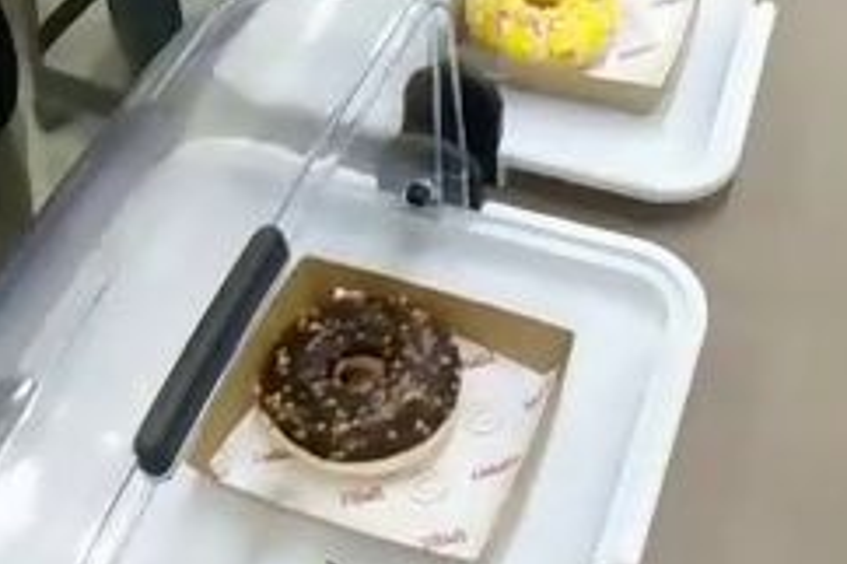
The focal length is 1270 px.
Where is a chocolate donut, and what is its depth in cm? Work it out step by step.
Position in the image: (362, 380)
Edges: (260, 378), (460, 378)
Span in the image = 460 - 260 = 200 px
True span ≈ 9.3 cm
Depth = focal length · true span / span in the image = 1270 · 9.3 / 200 = 59.1 cm
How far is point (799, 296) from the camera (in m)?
0.663
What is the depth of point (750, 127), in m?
0.744
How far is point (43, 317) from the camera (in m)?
0.432
